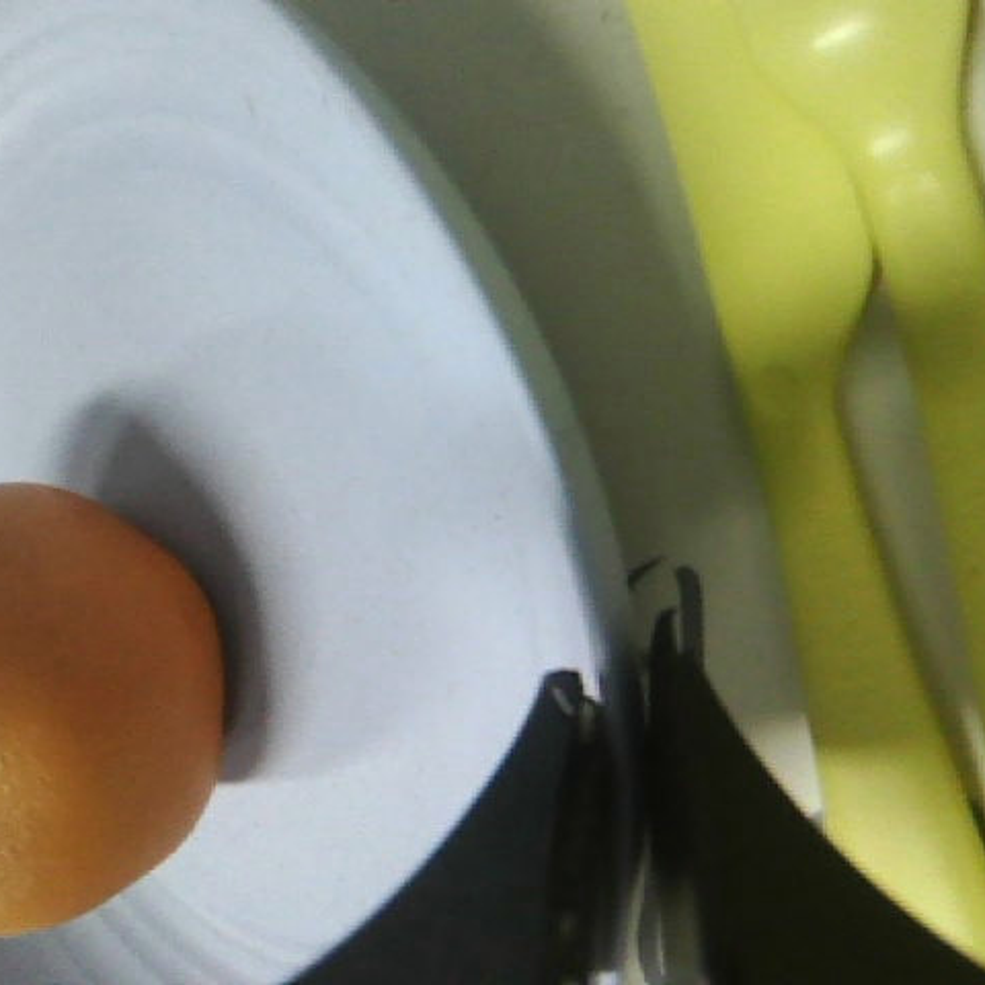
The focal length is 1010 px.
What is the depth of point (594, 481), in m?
0.15
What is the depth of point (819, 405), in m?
0.13
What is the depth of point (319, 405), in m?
0.16
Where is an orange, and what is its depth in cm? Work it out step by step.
Position in the image: (89, 676)
Endpoints: (89, 501), (89, 908)
Apparent size = 908 - 501 = 407 px
Actual size ≈ 6.4 cm
Distance from the camera = focal length · actual size / apparent size = 1010 · 6.4 / 407 = 15.9 cm
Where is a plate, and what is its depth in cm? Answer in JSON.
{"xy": [245, 329], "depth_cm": 15.9}
